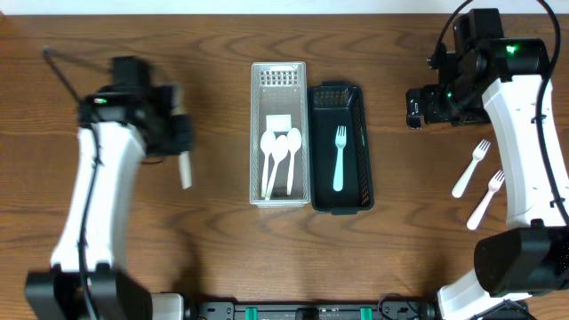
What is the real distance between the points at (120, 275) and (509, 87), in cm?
47.6
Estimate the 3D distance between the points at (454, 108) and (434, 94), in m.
0.051
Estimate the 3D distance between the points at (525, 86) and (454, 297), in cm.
34.2
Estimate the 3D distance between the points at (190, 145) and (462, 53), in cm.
45.0
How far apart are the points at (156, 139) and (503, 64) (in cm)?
49.1
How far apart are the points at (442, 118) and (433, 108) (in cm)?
2.1
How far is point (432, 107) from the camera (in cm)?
66.4
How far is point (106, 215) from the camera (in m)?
0.438
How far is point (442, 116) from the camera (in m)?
0.661
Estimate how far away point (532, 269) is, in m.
0.437
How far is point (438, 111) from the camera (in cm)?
66.3
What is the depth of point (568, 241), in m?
0.459
